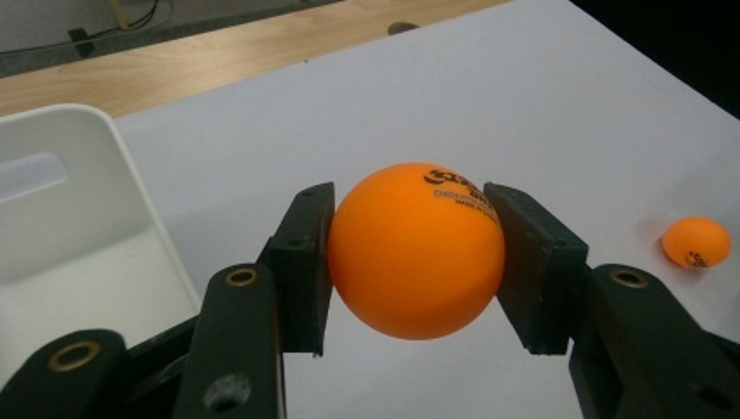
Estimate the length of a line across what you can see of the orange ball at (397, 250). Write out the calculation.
Real span ≈ 4.1 cm
Endpoints: (328, 250), (503, 250)
Span in the image = 503 − 328 = 175 px
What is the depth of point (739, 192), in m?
0.364
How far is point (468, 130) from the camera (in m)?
0.348
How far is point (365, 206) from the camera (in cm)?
8.7
